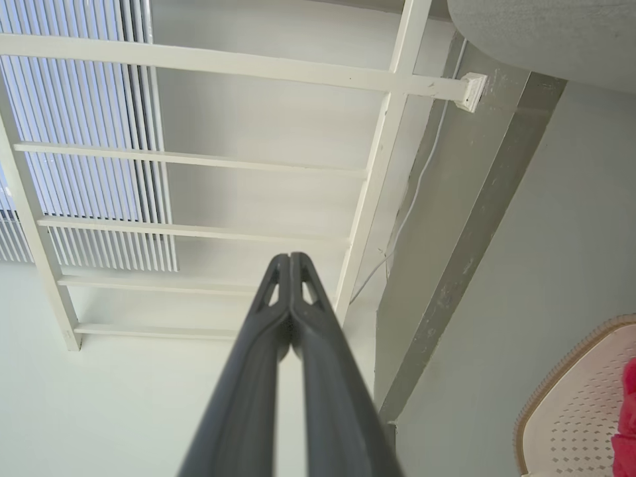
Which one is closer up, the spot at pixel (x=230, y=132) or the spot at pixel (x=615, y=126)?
the spot at pixel (x=615, y=126)
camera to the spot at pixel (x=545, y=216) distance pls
0.614 meters from the camera.
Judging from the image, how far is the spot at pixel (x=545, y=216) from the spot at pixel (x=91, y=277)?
Just about 1.162 meters.
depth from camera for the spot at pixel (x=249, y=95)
Roughly 0.888 meters from the viewpoint.
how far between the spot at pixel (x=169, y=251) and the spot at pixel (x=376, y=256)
approx 0.681 meters
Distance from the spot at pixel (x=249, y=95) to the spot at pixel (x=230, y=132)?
Straight line: 0.118 meters.
